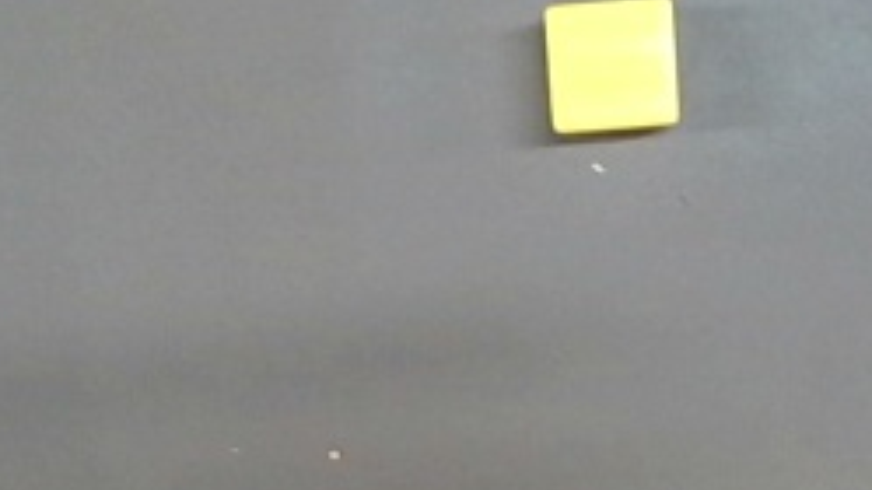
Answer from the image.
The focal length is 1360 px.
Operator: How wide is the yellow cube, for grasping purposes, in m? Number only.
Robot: 0.05
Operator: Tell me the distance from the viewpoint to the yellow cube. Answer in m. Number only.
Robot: 0.53
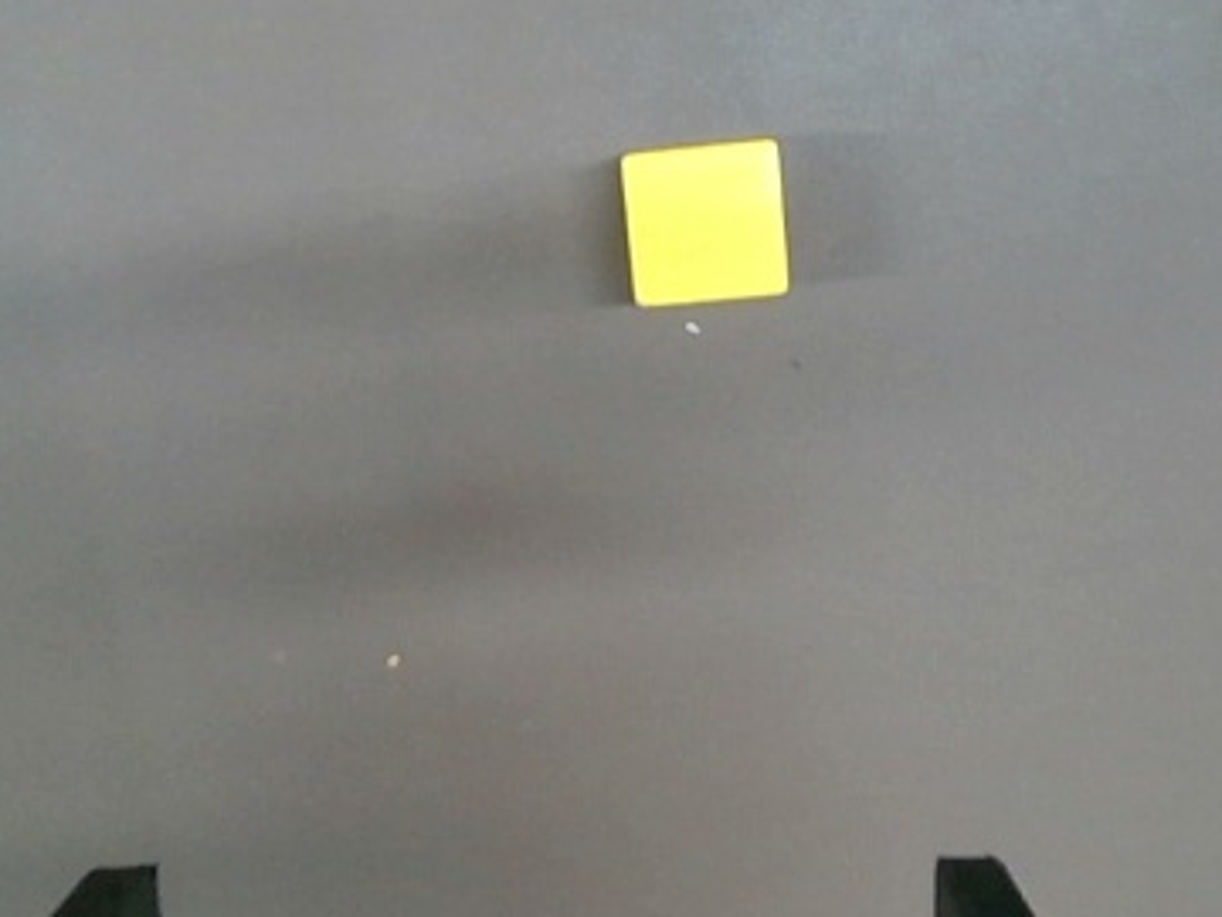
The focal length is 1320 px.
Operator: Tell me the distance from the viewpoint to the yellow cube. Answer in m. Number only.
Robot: 0.42
